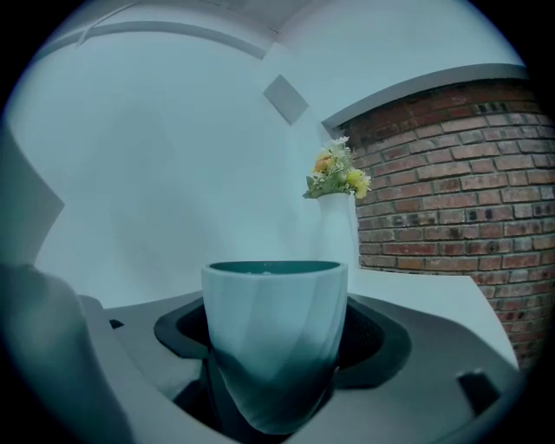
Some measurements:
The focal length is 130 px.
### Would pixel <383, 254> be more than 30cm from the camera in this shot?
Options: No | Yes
Yes

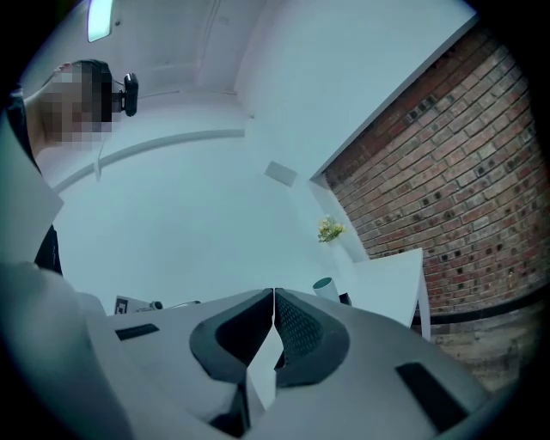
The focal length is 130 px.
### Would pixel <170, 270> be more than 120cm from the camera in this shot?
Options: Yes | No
No

